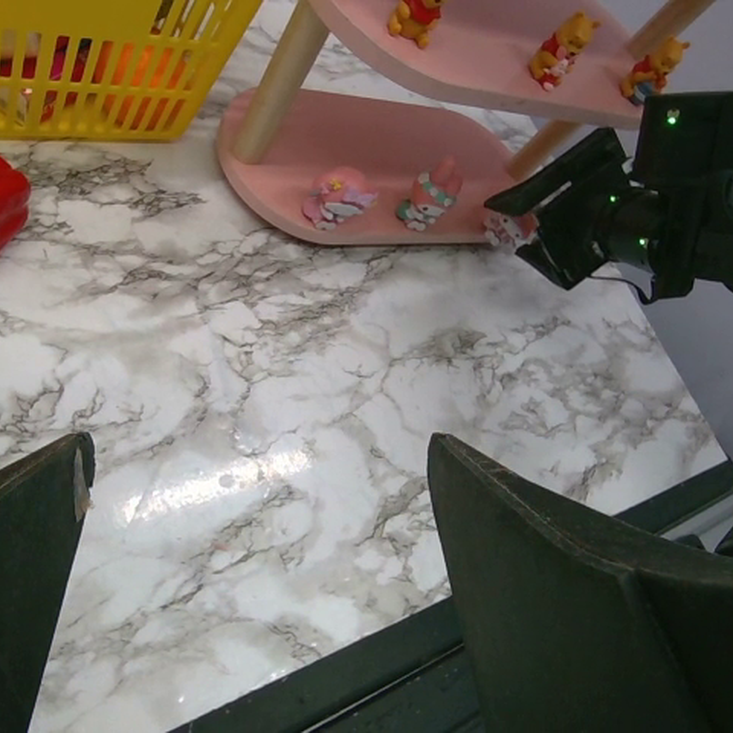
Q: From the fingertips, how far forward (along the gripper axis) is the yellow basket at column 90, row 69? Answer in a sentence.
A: For the fingertips to be even with the yellow basket, the arm must advance 35.5 cm.
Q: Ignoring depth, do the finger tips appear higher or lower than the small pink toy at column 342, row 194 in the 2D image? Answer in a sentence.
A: In the 2D image, the finger tips appear lower than the small pink toy at column 342, row 194.
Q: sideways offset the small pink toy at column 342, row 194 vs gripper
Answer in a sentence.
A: To line the gripper up with the small pink toy at column 342, row 194, it needs to move 5.5 cm right.
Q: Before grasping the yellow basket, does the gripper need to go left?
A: yes
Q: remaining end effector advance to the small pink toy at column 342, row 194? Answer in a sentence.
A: Moving straight along its axis, the tool tip reaches the level of the small pink toy at column 342, row 194 after 34.2 cm.
